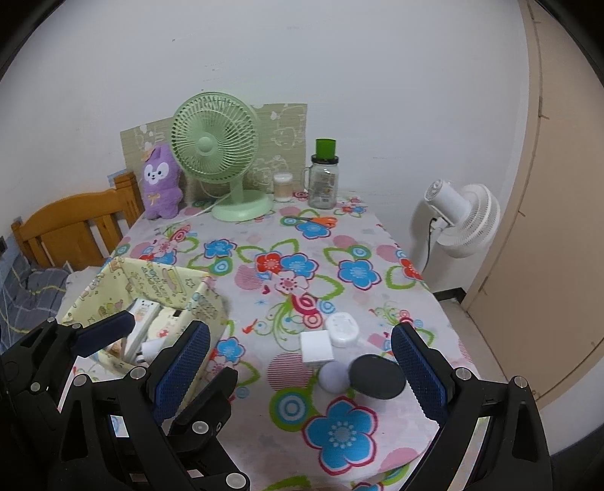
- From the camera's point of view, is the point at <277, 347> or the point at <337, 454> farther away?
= point at <277, 347>
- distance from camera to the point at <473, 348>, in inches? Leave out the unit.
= 38.1
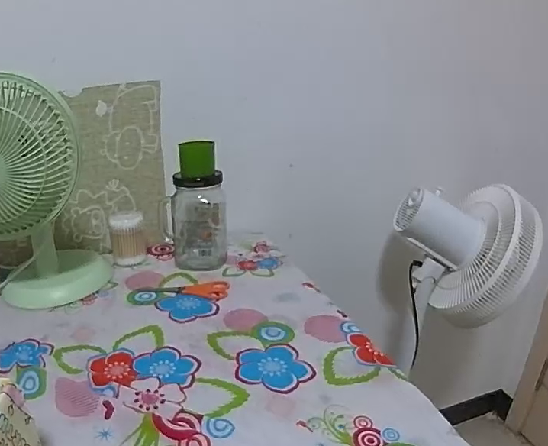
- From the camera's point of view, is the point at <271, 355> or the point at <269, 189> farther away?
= point at <269, 189>
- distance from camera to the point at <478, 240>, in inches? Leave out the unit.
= 31.8
